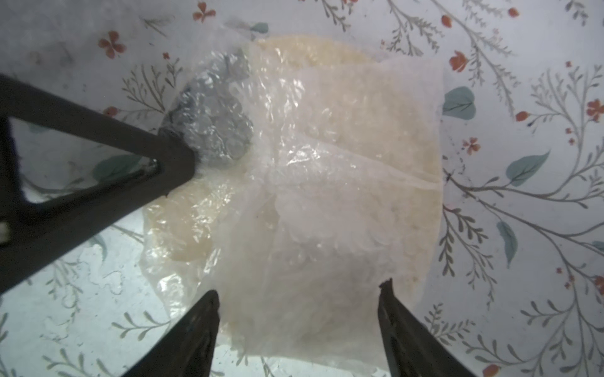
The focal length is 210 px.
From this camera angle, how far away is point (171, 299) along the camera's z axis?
0.124 meters

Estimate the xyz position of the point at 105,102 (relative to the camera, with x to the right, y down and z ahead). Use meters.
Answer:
(-0.113, -0.045, 0.122)

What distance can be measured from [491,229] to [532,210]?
0.030 m

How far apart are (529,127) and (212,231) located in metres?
0.208

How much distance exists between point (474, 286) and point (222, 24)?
218mm

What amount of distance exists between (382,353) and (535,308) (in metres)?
0.105

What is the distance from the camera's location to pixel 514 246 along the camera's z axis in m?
0.135

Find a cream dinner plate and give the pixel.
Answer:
(183, 225)

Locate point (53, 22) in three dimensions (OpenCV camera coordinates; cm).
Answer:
(-14.1, -8.7, 12.0)

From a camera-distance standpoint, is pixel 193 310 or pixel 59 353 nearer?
pixel 193 310

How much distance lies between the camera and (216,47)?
4.87 inches

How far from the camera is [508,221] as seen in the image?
0.443ft

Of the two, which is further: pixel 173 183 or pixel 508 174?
pixel 508 174

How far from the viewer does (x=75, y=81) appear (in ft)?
0.397

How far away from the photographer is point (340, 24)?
12.9cm

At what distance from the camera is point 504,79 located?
0.135m

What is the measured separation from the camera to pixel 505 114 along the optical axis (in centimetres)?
13.5
